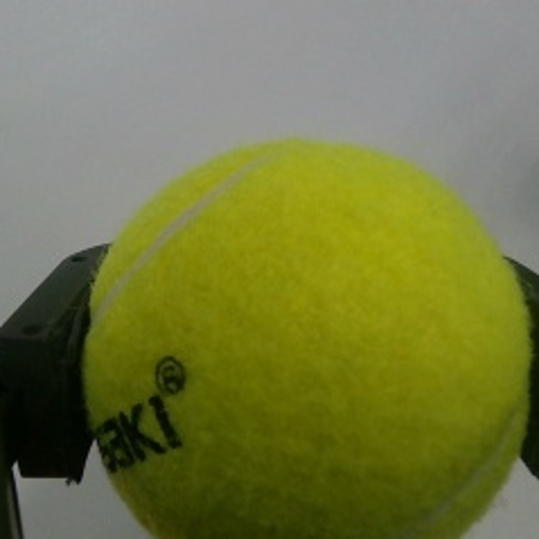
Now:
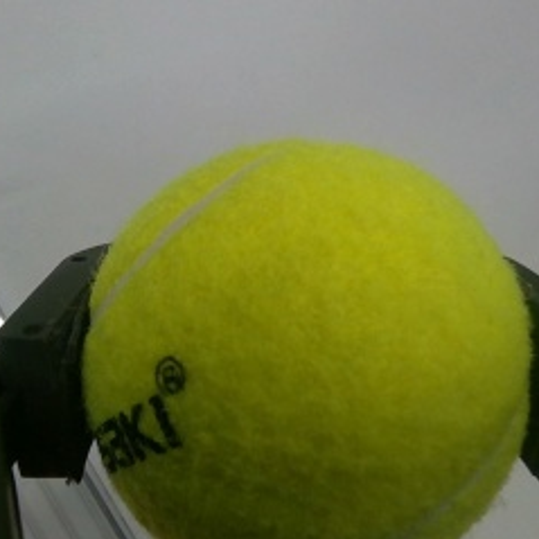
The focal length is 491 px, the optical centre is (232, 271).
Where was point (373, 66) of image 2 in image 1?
[171, 74]
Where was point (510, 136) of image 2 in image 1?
[359, 133]
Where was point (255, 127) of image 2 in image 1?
[9, 187]
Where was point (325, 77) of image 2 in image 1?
[106, 100]
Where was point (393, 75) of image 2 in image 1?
[200, 81]
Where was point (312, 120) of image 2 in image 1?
[91, 162]
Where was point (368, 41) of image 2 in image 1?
[162, 42]
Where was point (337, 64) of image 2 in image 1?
[120, 79]
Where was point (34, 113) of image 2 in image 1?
out of view
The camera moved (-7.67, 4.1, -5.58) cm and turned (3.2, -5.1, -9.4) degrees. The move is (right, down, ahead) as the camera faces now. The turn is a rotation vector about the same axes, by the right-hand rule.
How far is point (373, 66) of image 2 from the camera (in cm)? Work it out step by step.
Same point in image 1: (171, 74)
Lens distortion: small
Without the rotation = (171, 74) rotated by (-3.2, 5.1, 9.4) degrees = (246, 102)
Disparity in x = 246 - 373 = -127 px
Pixels from centre = 246 - 232 = 14 px
Depth = (focal length * move right - pixels from centre * move ahead) / disparity = (491 * (-7.67) - 14 * (-5.58)) / (-127) = (-3765.97 - (-78.12)) / (-127) = -3687.85 / (-127) = 29.0 cm
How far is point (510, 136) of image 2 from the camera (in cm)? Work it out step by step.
Same point in image 1: (359, 133)
Lens distortion: small
Without the rotation = (359, 133) rotated by (-3.2, 5.1, 9.4) degrees = (424, 185)
Disparity in x = 424 - 510 = -86 px
Pixels from centre = 424 - 232 = 192 px
Depth = (focal length * move right - pixels from centre * move ahead) / disparity = (491 * (-7.67) - 192 * (-5.58)) / (-86) = (-3765.97 - (-1071.36)) / (-86) = -2694.61 / (-86) = 31.3 cm
